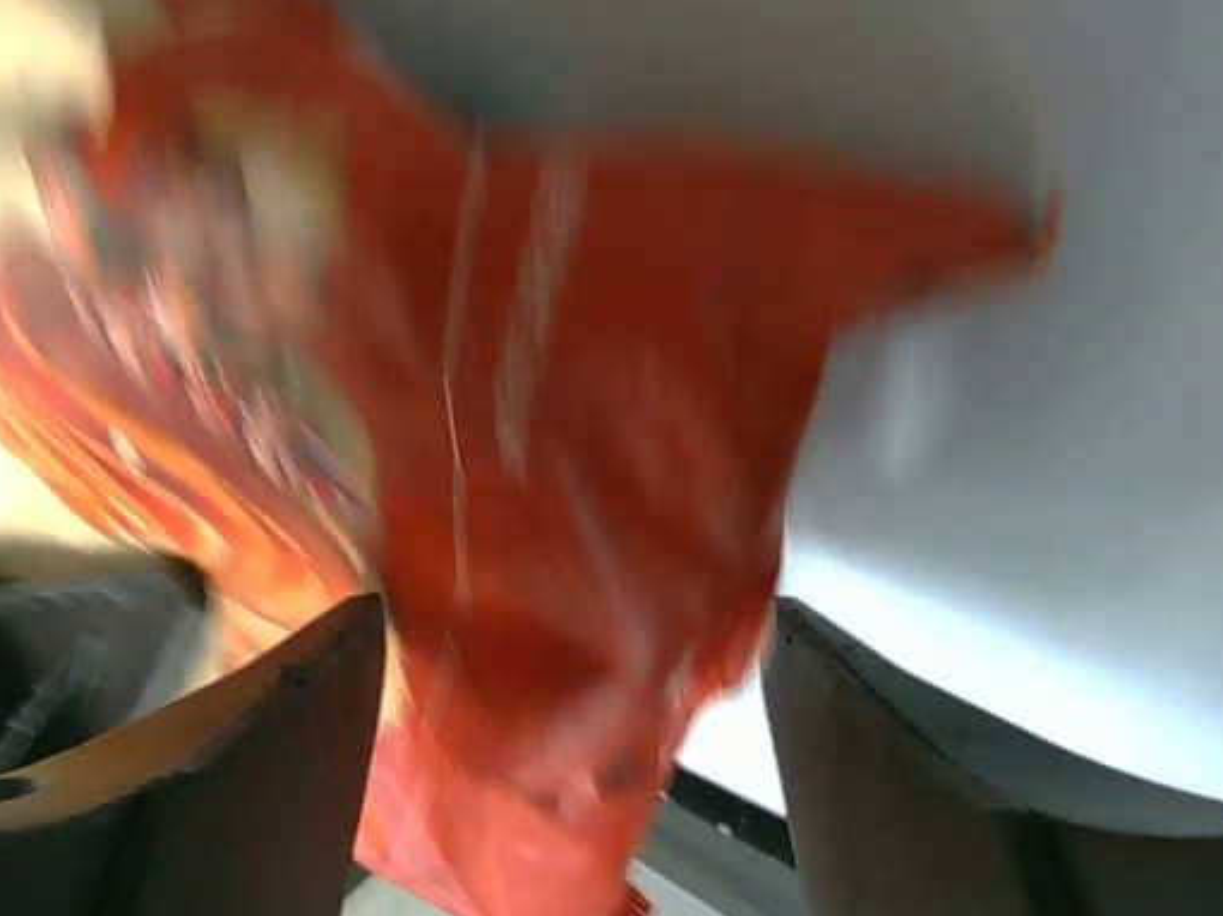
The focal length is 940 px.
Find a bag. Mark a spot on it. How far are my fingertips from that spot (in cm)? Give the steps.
Where the fingertips would meet: pixel (571, 608), depth ≈ 14.9 cm
Bag: pixel (324, 341), depth ≈ 11.4 cm
Ahead = object depth − fingertip depth = 11.4 − 14.9 = -3.5 cm
Right of the fingertips ≈ -3.0 cm
Down from the fingertips ≈ -3.6 cm
Total distance = √(ahead² + right² + down²) = √((-3.5)² + (-3.0)² + (-3.6)²) = 5.8 cm
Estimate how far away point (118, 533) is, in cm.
18.1
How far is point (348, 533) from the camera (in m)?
0.136
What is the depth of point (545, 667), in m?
0.133
